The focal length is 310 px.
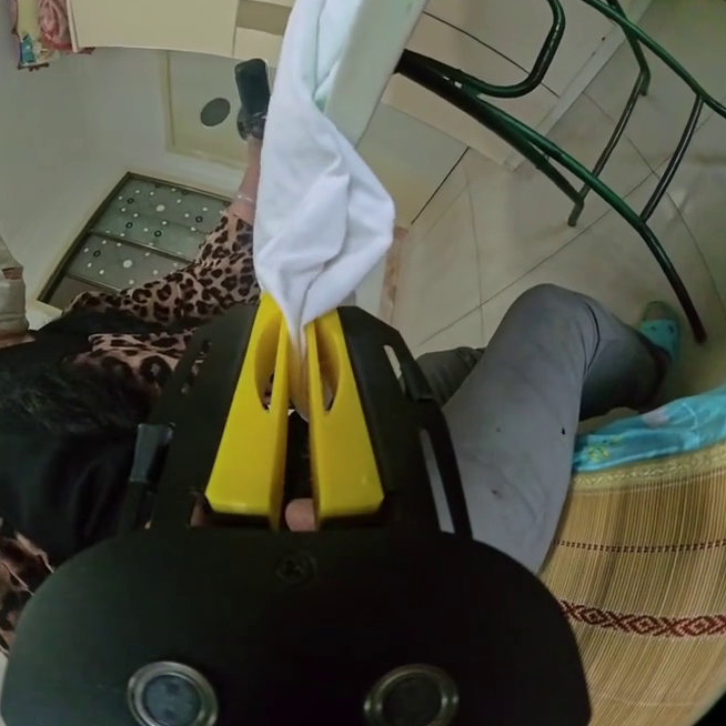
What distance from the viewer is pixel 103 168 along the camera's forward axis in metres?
1.809

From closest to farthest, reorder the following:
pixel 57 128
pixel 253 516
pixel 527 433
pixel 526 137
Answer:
pixel 253 516, pixel 527 433, pixel 526 137, pixel 57 128

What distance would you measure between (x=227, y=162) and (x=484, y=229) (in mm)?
2244

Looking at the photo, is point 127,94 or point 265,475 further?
point 127,94

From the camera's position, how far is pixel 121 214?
1.863m

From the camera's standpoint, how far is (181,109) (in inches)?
64.49

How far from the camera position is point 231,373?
82mm

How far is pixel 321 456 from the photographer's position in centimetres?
7.0

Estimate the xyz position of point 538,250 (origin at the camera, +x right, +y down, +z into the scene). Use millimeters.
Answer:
(733, -430, 1130)

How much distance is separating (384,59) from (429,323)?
1853mm

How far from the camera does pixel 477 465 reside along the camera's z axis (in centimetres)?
29.8

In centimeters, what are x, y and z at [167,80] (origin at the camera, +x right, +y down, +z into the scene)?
(-131.6, -206.1, 134.4)

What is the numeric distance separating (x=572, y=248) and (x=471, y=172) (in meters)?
1.127

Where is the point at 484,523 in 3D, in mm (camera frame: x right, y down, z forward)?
(118, 149, 266)

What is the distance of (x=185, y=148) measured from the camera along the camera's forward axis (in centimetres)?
202.0

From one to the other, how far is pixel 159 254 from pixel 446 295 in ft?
6.880

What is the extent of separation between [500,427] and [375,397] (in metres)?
0.263

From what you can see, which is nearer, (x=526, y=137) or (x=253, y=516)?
(x=253, y=516)

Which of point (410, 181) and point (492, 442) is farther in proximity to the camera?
point (410, 181)

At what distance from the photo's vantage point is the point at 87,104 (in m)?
1.335

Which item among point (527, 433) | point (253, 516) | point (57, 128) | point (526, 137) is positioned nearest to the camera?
point (253, 516)

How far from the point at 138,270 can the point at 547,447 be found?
100.28 inches

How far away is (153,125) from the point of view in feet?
5.625
